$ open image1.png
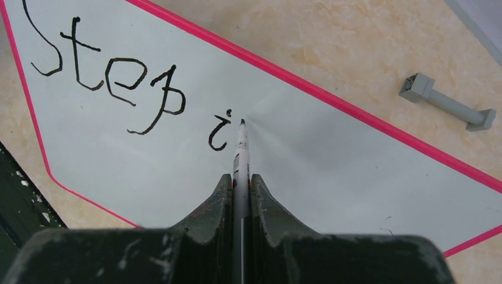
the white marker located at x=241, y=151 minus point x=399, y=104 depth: -9.9 in.
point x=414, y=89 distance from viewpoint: 15.2 in.
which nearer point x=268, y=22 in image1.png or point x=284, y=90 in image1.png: Point x=284, y=90 in image1.png.
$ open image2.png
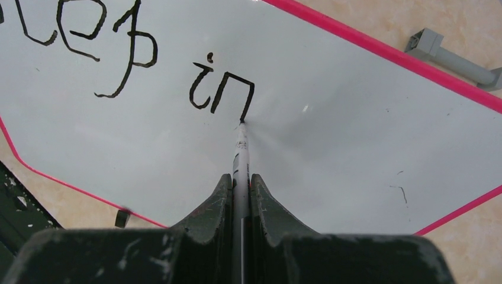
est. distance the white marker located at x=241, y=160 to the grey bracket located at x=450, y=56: 15.0 in.
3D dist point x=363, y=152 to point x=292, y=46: 3.4 in.
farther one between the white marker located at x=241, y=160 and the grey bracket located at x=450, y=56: The grey bracket.
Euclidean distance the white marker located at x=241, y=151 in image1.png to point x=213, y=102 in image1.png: 2.2 in.
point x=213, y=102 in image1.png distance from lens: 7.7 in.
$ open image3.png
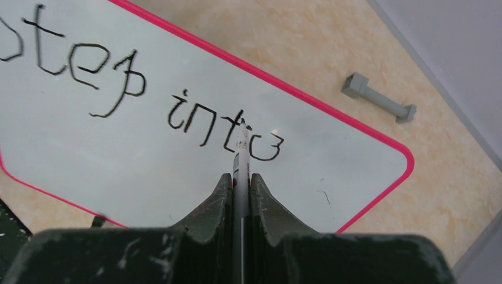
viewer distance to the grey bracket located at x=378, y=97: 18.2 in.
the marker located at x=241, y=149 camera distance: 6.1 in.
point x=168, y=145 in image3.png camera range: 10.5 in.
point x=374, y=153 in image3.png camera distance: 9.0 in.
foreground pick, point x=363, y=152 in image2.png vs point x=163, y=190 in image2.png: Point x=363, y=152 in image2.png.
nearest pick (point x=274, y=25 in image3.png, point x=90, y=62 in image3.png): Point x=90, y=62 in image3.png.
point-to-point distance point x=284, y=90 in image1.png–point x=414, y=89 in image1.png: 12.4 in.
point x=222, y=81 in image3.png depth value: 8.5 in.
